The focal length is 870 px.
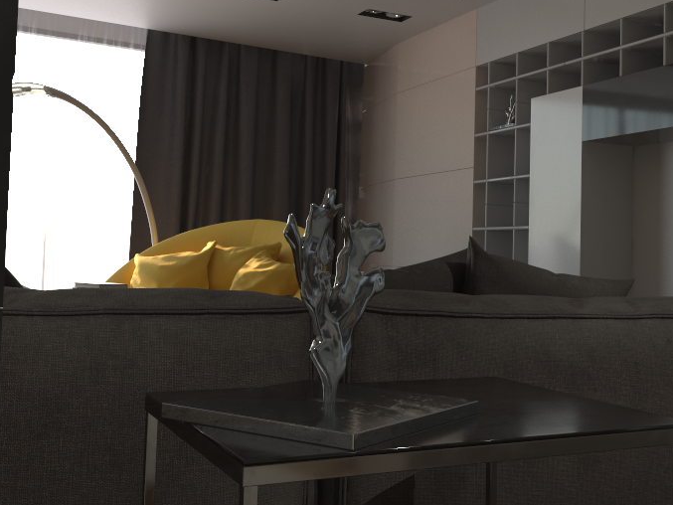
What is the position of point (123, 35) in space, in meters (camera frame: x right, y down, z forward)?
(-1.76, -1.81, 7.31)

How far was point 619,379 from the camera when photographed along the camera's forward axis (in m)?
1.70

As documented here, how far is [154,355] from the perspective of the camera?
4.92ft

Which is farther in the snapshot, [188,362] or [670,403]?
[670,403]

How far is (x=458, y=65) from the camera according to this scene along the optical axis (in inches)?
241

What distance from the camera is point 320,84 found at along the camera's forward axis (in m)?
7.82

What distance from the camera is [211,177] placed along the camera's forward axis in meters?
7.32

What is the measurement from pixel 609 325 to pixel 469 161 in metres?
4.31

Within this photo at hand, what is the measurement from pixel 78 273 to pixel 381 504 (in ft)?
19.6

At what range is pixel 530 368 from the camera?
166 centimetres

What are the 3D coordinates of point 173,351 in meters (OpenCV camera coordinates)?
(-0.27, 0.17, 1.51)

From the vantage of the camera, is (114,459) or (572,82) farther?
(572,82)

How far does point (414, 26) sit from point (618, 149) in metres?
2.12

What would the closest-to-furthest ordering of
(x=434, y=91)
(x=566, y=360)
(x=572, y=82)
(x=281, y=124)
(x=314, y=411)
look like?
(x=314, y=411), (x=566, y=360), (x=572, y=82), (x=434, y=91), (x=281, y=124)

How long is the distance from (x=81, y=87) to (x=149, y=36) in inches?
26.9

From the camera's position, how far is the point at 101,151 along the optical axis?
718cm

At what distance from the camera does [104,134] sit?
283 inches

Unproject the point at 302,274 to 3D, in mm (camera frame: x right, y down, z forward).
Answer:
(-41, 27, 1078)

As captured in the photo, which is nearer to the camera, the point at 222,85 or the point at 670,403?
the point at 670,403

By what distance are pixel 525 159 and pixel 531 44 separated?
72 cm

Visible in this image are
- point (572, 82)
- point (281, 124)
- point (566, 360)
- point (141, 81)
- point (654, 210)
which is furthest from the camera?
point (281, 124)

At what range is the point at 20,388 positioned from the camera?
4.73 ft

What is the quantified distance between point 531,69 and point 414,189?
59.4 inches
